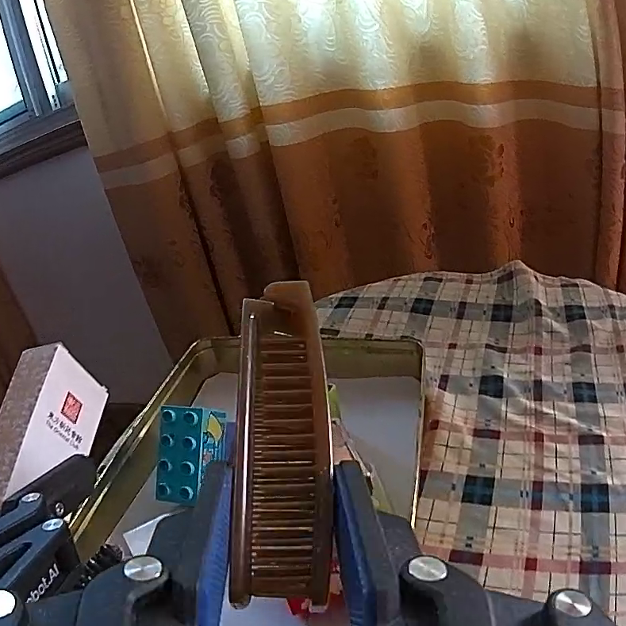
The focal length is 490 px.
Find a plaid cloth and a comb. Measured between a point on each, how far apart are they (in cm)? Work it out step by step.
Plaid cloth: at (601, 453), depth ≈ 28.2 cm
Comb: at (280, 531), depth ≈ 11.1 cm
Difference across the image ≈ 22.7 cm
Depth difference = 28.2 − 11.1 = 17.1 cm
Distance = √(difference across the image² + depth difference²) = √(22.7² + 17.1²) = 28.4 cm
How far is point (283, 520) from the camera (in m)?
0.112
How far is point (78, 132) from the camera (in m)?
0.888
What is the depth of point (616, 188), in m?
0.545
